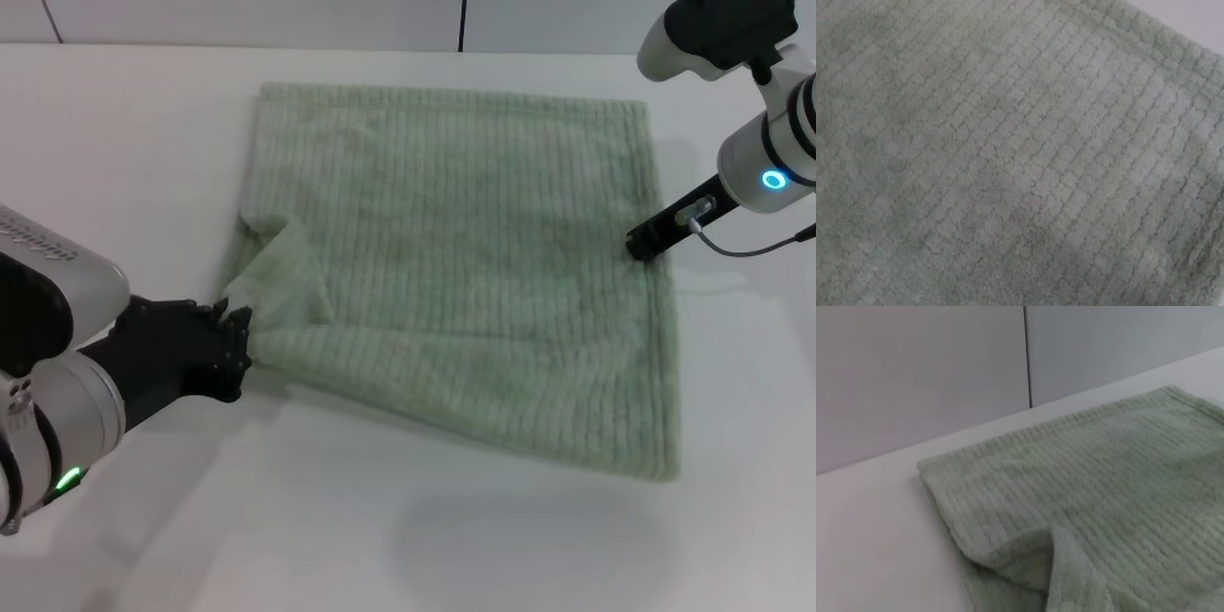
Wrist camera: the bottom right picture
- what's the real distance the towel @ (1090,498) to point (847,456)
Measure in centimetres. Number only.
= 28.4
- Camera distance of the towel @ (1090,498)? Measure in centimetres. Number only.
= 36.0
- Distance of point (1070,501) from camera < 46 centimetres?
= yes
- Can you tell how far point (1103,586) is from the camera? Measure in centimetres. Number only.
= 28.2
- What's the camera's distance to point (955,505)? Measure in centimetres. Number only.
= 35.6
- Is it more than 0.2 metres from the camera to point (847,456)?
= yes
